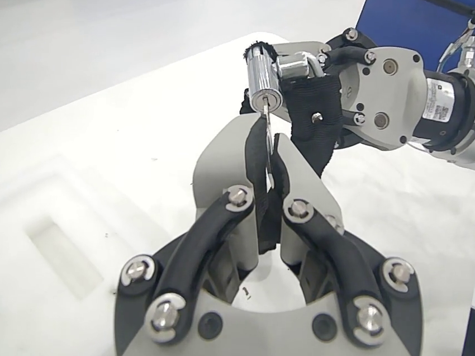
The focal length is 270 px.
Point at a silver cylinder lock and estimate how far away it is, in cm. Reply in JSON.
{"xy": [262, 77], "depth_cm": 14.3}
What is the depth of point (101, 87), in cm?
140.1
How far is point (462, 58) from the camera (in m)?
0.216
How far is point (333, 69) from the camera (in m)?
0.192
